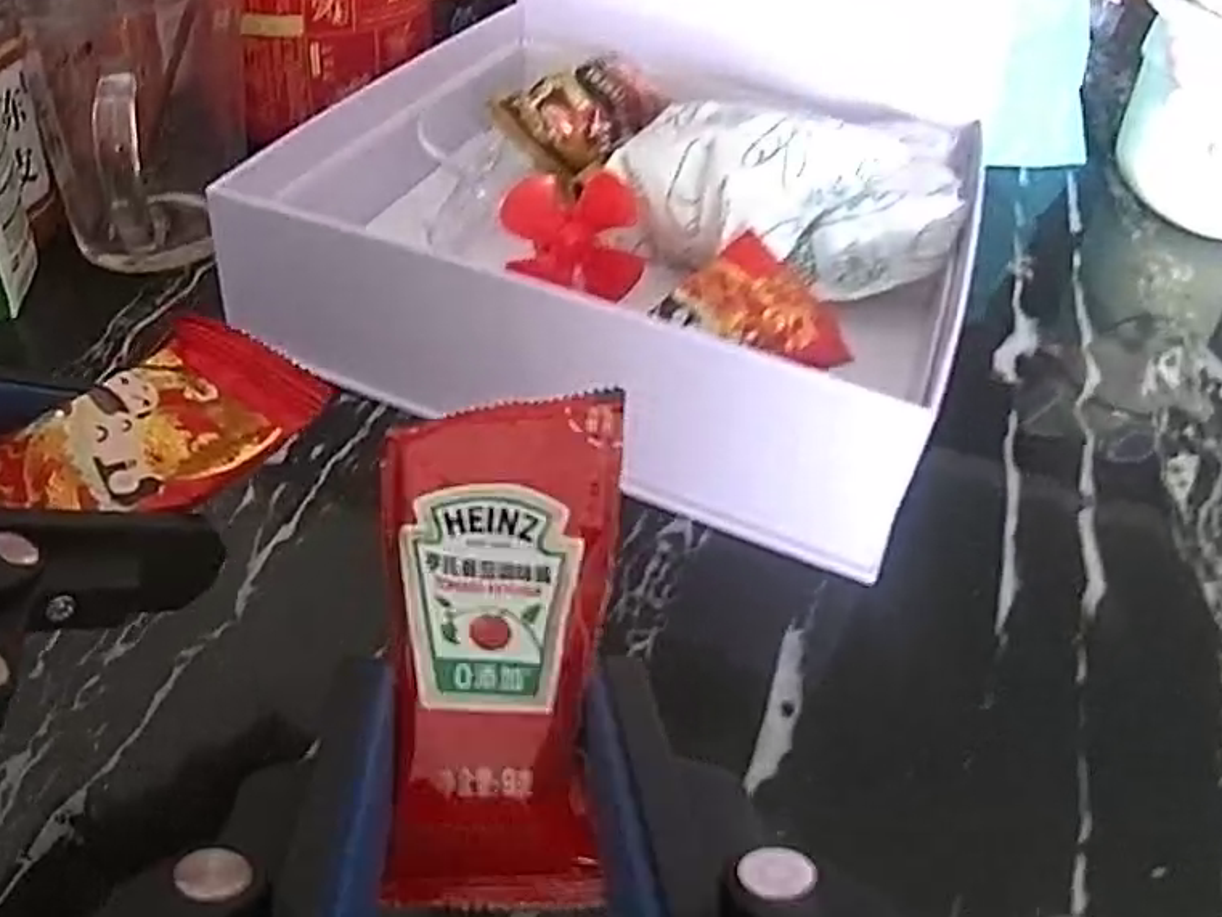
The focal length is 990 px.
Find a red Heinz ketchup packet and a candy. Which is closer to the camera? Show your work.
Red Heinz ketchup packet: at (498, 506), depth ≈ 13.8 cm
Candy: at (159, 434), depth ≈ 17.4 cm
Compare the depths: 13.8 < 17.4
Closer: red Heinz ketchup packet
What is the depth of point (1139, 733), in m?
0.21
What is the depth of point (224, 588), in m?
0.25
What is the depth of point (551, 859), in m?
0.11
